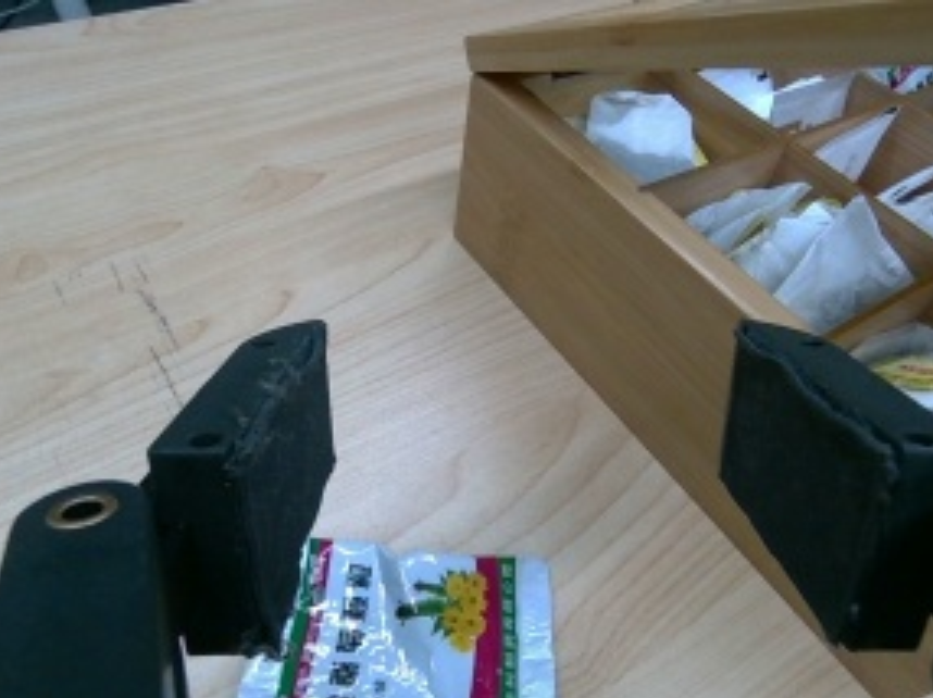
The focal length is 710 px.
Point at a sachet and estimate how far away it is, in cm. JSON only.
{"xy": [396, 663], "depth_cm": 18.3}
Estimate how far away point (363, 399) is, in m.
0.246
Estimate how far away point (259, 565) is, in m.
0.078
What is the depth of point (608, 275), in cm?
22.7
